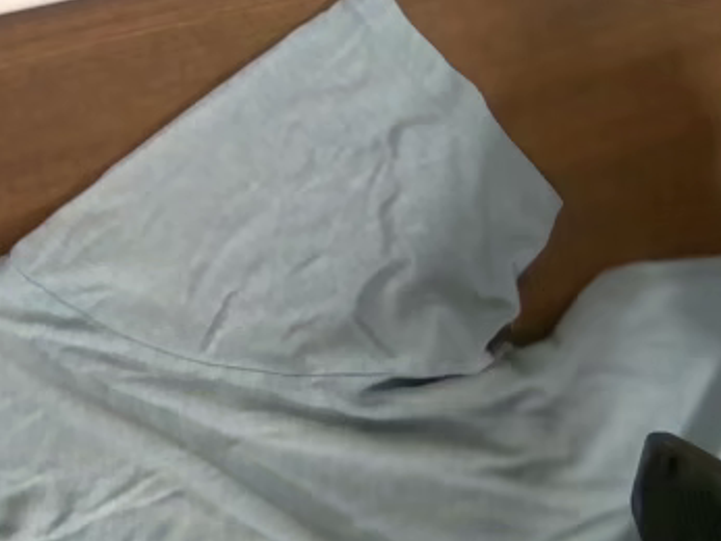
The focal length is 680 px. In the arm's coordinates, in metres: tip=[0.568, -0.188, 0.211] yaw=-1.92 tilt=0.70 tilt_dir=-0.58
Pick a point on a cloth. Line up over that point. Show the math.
Cloth: at (221, 388)
Where the gripper would land: (219, 415)
Gap right in the image: about 0.000 m
Gap up in the image: about 0.012 m
Image right, in the arm's axes = (cos(yaw), sin(yaw)) = (cos(-1.92), sin(-1.92)) = (-0.342, -0.940)
Image up, in the arm's axes = (-sin(yaw), cos(yaw)) = (0.940, -0.342)
Move = gap right * image right + gap up * image up = 0.000 * (-0.342, -0.940) + 0.012 * (0.940, -0.342) = (0.011, -0.004) m
Goal = tip + move = (0.568, -0.188) + (0.011, -0.004) = (0.579, -0.192) m
Length of the move = sqrt(0.011^2 + (-0.004)^2) = 0.012 m
Lined up before moving (within 0.02 m)? 0.012 < 0.02, so yes
